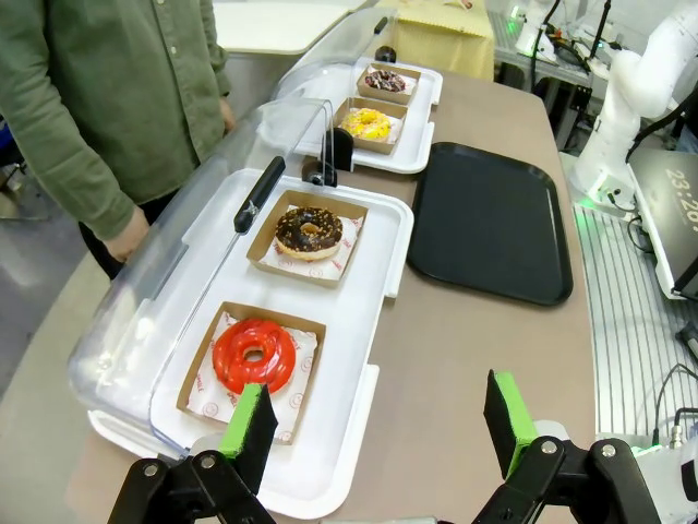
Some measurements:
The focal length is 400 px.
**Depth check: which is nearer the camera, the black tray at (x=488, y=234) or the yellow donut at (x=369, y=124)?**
black tray

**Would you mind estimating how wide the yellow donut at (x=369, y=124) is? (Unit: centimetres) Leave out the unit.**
9.2

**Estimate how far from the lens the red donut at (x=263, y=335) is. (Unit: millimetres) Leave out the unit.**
424

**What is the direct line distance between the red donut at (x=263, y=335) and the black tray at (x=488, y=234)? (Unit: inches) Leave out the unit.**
15.1

